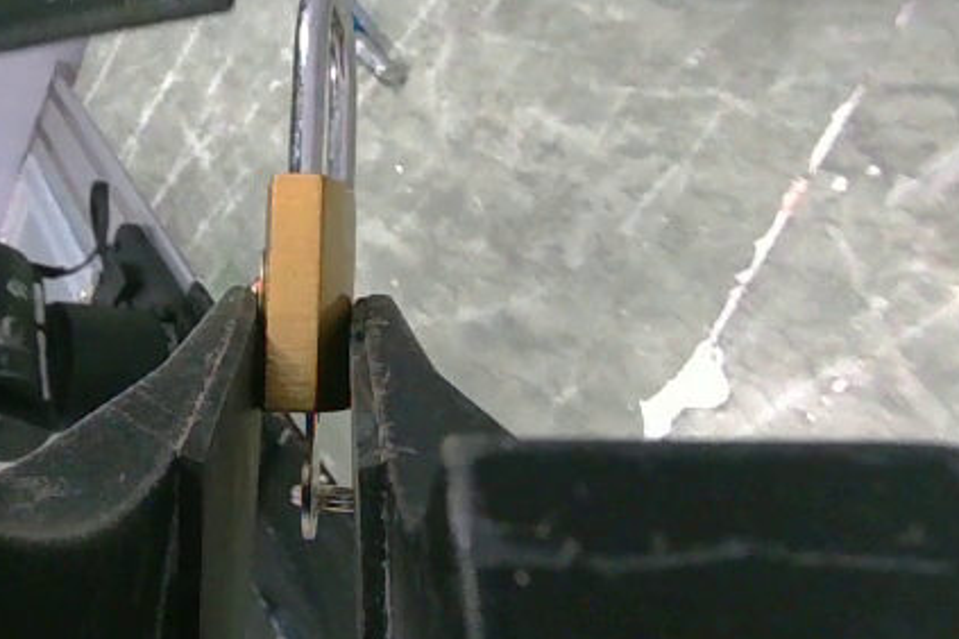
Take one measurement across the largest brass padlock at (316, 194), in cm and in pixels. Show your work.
Real span ≈ 1.2 cm
Edge pixels: (270, 194), (352, 194)
Apparent span = 352 - 270 = 82 px
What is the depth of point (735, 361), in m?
0.263
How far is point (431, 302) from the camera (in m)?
0.361
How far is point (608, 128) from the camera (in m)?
0.309
